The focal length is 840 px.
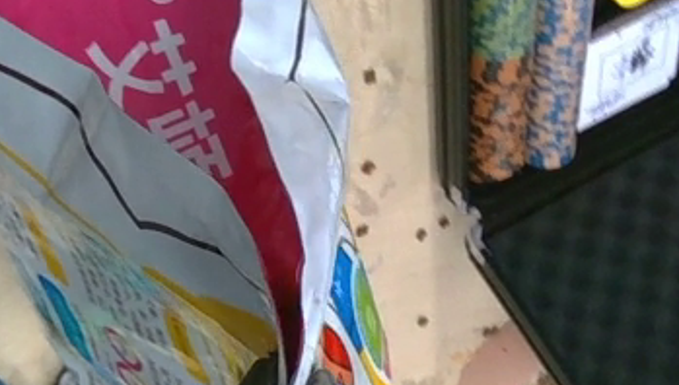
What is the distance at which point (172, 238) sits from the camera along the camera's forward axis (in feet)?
0.535

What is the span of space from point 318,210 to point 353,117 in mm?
371

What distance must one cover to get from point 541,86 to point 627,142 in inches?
4.97

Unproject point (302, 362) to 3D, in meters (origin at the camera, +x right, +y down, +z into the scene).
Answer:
(-0.006, 0.027, 0.130)

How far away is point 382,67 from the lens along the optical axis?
19.55 inches

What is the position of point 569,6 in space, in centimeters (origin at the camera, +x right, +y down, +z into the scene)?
(13.0, -10.5, 48.1)

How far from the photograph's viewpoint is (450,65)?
0.488 meters

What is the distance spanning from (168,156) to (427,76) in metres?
0.379

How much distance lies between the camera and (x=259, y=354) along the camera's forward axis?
0.151 meters

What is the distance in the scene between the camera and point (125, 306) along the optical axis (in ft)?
0.615

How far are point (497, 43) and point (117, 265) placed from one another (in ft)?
1.104

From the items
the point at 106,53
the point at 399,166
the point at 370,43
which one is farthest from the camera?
the point at 399,166

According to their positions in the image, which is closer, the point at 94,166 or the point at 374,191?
the point at 94,166

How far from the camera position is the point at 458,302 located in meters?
0.693

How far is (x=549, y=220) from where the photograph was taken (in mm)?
591

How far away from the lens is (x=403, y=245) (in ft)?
1.998

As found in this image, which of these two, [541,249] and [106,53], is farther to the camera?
[541,249]

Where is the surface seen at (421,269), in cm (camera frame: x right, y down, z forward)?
(6.2, 5.9, 63.7)

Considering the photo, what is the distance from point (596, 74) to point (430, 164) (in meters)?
0.125

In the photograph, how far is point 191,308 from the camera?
16.6 centimetres

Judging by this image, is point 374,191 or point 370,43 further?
point 374,191

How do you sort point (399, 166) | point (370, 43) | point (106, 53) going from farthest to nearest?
point (399, 166) → point (370, 43) → point (106, 53)

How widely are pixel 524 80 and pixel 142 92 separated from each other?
1.190 ft
